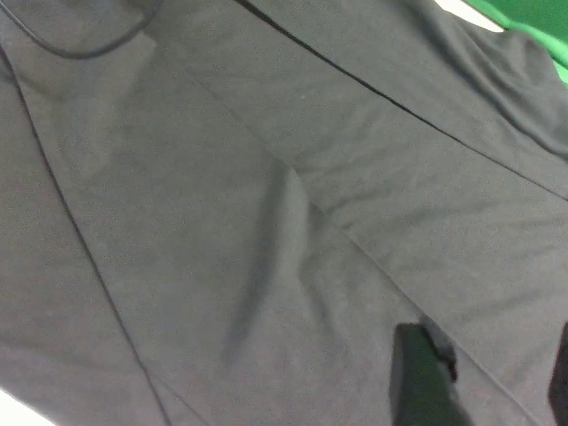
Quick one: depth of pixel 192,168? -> 40.8 cm
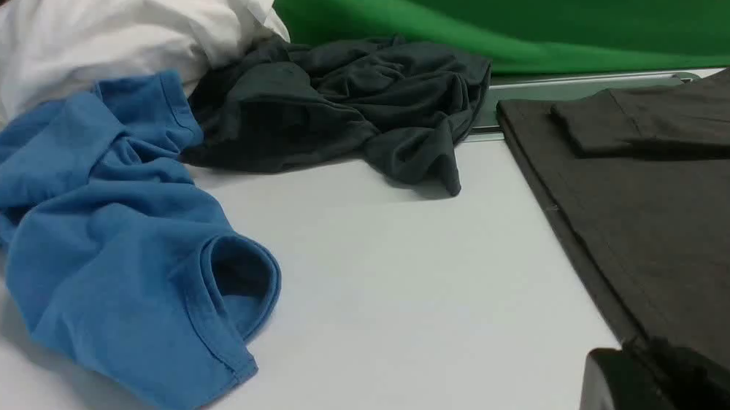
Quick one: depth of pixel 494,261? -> 38.5 cm
